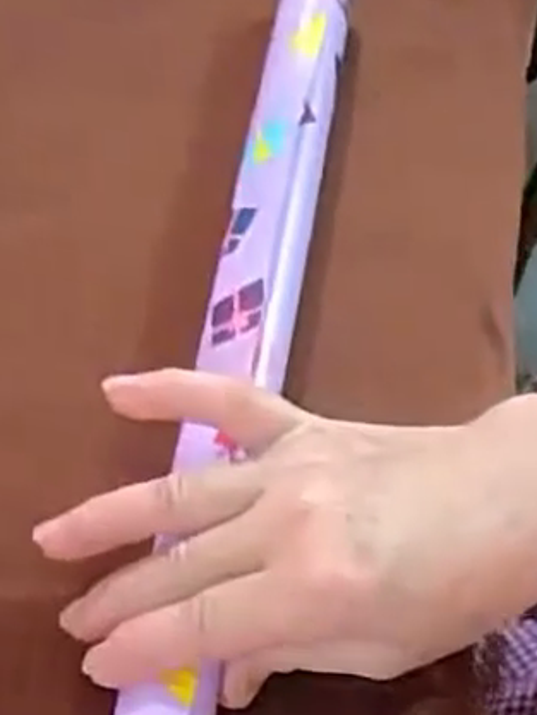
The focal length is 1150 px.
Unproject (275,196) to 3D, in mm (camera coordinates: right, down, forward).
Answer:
(3, -59, 426)

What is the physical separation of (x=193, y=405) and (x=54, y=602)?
83 mm

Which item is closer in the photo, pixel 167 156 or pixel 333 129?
pixel 333 129

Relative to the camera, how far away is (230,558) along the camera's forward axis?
0.32m

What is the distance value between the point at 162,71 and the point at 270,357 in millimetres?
218

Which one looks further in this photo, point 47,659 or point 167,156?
point 167,156

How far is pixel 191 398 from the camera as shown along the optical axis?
1.124 ft

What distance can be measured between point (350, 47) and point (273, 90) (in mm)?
69

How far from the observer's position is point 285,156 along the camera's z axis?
439 millimetres

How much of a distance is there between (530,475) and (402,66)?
0.742 feet

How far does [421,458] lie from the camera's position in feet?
1.11

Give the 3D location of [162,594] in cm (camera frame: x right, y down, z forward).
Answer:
(-3.1, 6.9, 33.1)

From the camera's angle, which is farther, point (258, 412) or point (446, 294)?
point (446, 294)

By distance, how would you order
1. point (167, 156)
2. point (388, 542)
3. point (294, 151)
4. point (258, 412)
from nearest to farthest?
point (388, 542), point (258, 412), point (294, 151), point (167, 156)

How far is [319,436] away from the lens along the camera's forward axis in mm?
341

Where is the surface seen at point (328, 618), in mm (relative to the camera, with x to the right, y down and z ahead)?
(17, 72, 311)

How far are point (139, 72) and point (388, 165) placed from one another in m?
0.13

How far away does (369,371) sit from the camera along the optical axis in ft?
1.48

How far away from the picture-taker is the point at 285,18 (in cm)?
47.1

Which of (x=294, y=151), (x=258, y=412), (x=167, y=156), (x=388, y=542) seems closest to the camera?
(x=388, y=542)

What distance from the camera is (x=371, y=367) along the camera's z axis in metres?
0.45

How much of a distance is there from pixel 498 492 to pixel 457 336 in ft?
0.41

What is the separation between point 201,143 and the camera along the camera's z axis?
54.6 cm
